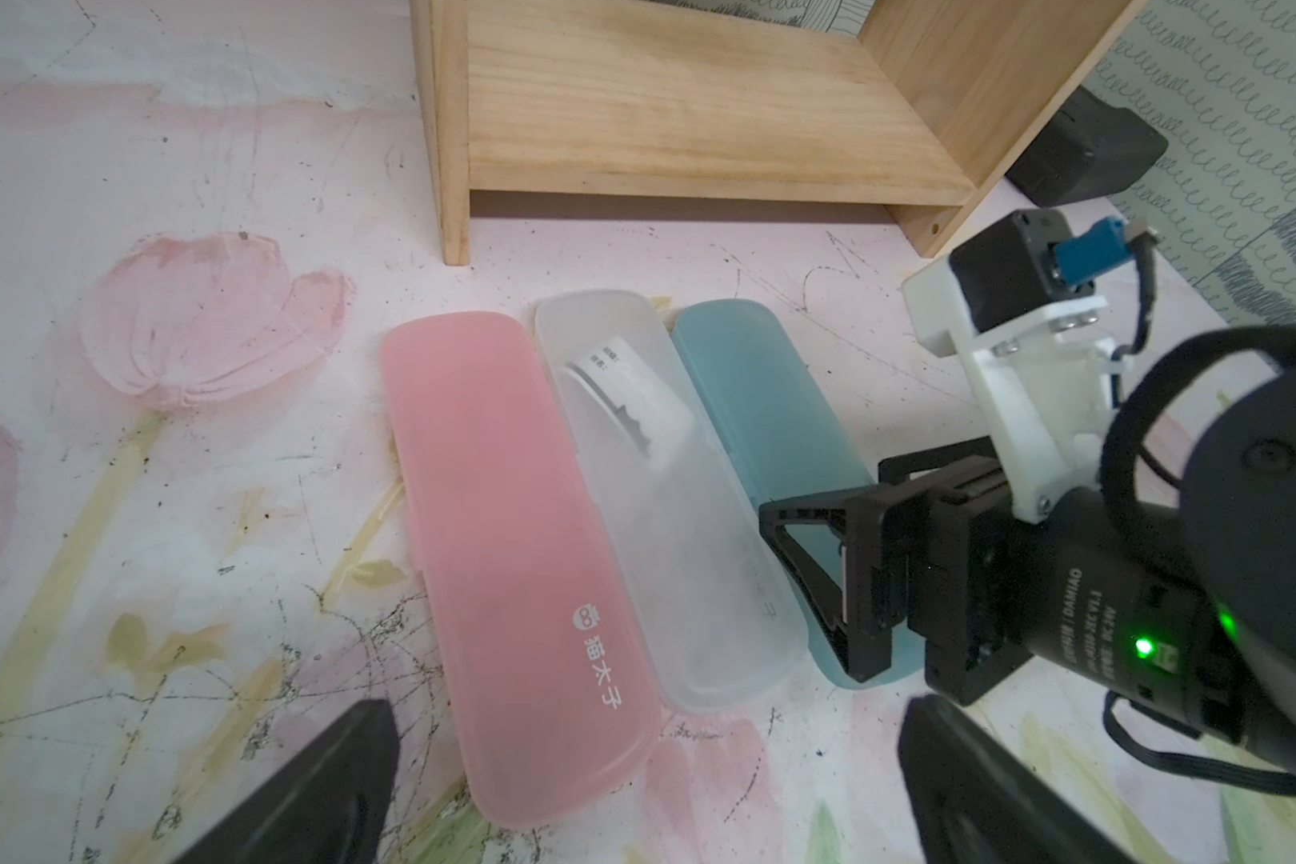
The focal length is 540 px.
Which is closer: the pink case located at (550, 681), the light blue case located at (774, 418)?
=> the pink case
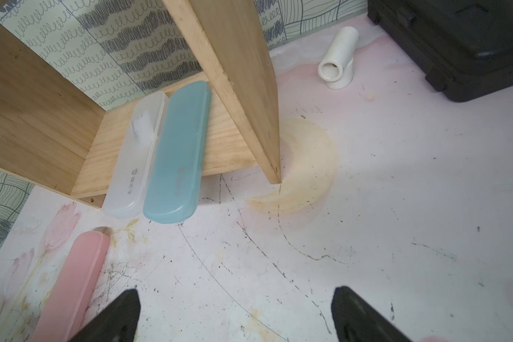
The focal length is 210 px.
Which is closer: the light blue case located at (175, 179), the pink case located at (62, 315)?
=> the light blue case
